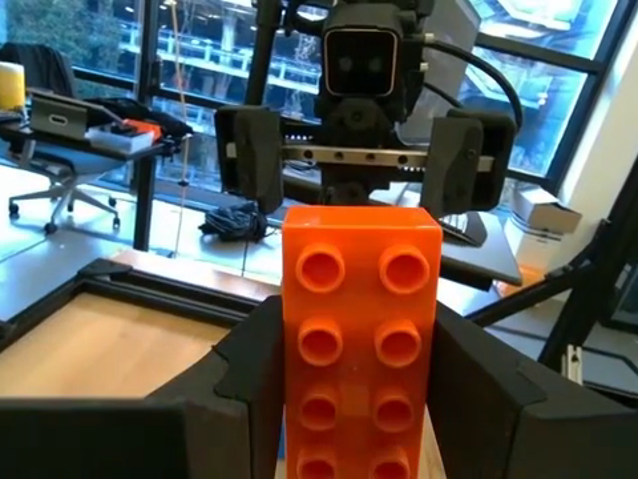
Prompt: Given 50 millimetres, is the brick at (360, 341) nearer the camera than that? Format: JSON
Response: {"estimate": false}

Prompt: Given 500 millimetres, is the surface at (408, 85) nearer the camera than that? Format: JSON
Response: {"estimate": true}

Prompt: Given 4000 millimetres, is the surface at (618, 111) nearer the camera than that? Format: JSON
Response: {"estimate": true}

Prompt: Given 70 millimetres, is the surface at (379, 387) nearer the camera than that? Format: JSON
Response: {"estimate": false}

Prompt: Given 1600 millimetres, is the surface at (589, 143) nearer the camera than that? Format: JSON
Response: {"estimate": false}

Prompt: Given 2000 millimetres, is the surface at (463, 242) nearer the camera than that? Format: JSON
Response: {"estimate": true}

